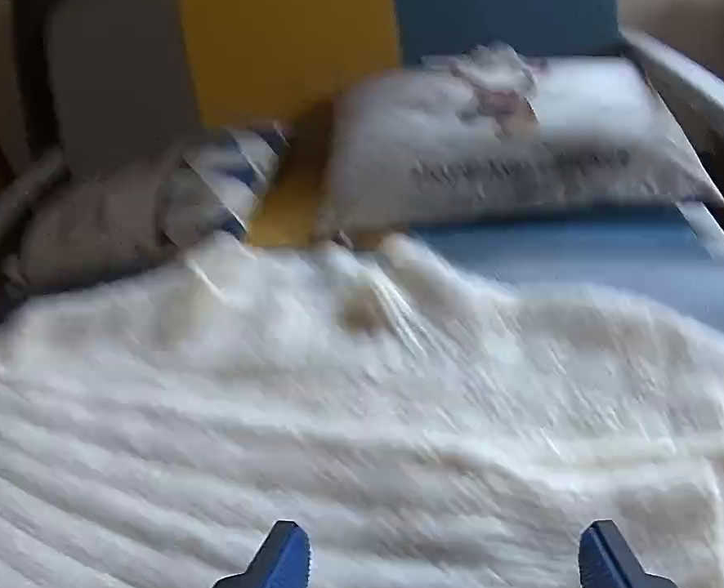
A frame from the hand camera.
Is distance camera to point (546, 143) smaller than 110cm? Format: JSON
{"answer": true}
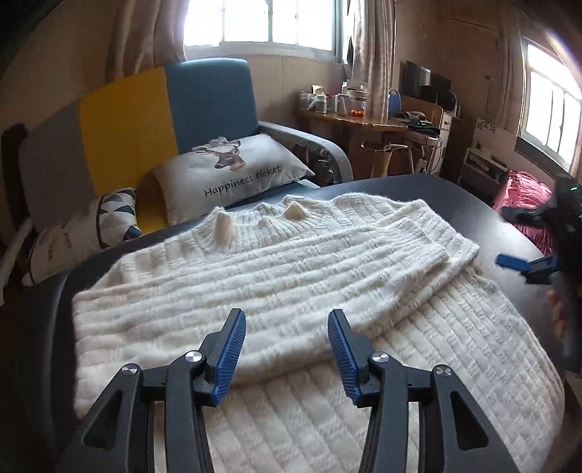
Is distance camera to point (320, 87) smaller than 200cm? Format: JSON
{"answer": true}
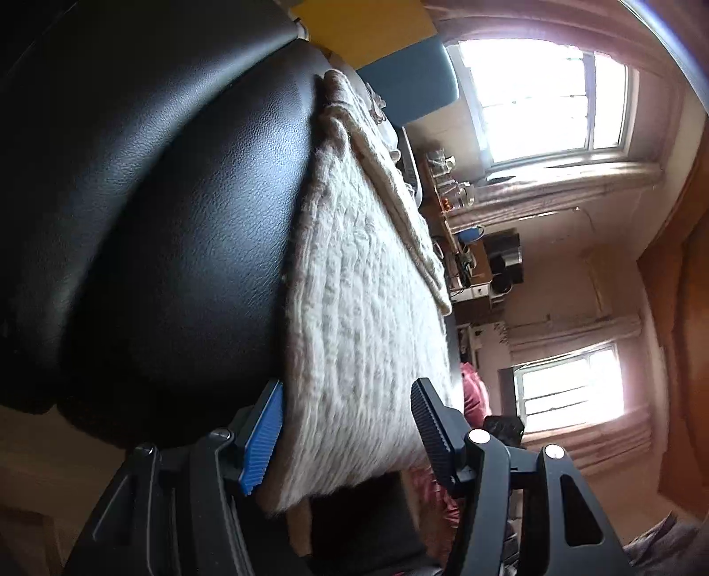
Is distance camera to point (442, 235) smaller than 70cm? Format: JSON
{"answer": false}
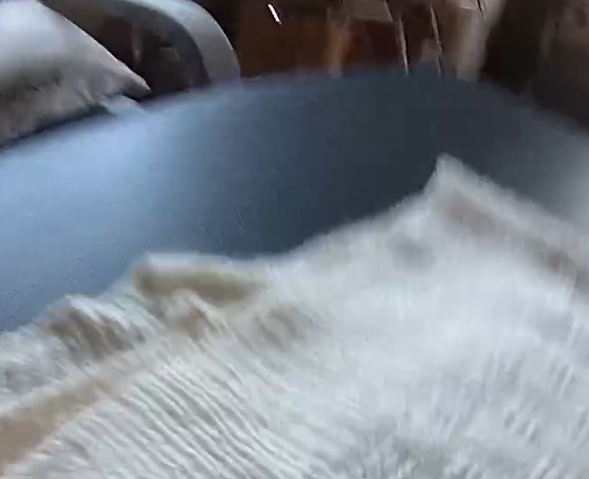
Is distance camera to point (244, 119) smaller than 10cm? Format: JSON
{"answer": false}
